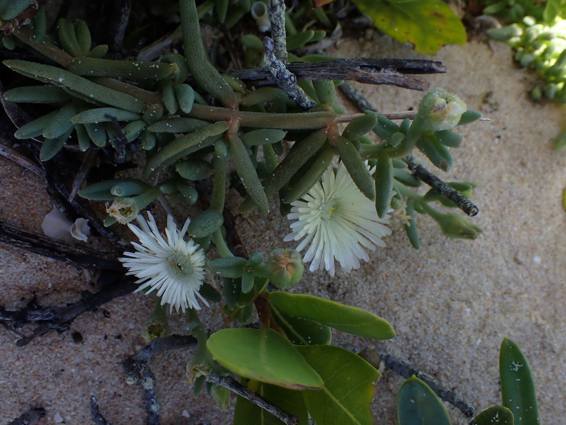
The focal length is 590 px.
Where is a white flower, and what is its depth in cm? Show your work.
Position in the image: (336, 223)
Edge pixels: (328, 166), (345, 269)
Span in pixels = √((345 − 328)² + (269 − 166)²) = 104 px
Physical span ≈ 2.3 cm
Distance from the camera = focal length × physical span / span in pixels = 590 × 2.3 / 104 = 13.0 cm
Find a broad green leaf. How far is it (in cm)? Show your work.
Position in the image: (333, 314)
Edge pixels: (269, 296), (394, 332)
Span in pixels = √((394 − 269)² + (332 − 296)²) = 130 px
Physical span ≈ 2.5 cm
Distance from the camera = focal length × physical span / span in pixels = 590 × 2.5 / 130 = 11.3 cm
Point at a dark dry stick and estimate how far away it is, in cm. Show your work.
Position in the image: (354, 71)
Edge pixels: (226, 72), (445, 71)
Span in pixels = √((445 − 226)² + (72 − 71)²) = 219 px
Physical span ≈ 4.6 cm
Distance from the camera = focal length × physical span / span in pixels = 590 × 4.6 / 219 = 12.4 cm
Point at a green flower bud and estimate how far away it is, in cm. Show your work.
Position in the image: (440, 110)
Edge pixels: (413, 122), (464, 103)
Span in pixels = √((464 − 413)² + (122 − 103)²) = 54 px
Physical span ≈ 1.0 cm
Distance from the camera = focal length × physical span / span in pixels = 590 × 1.0 / 54 = 10.9 cm
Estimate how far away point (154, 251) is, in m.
0.12
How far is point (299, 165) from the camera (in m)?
0.12
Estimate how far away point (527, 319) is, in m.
0.16
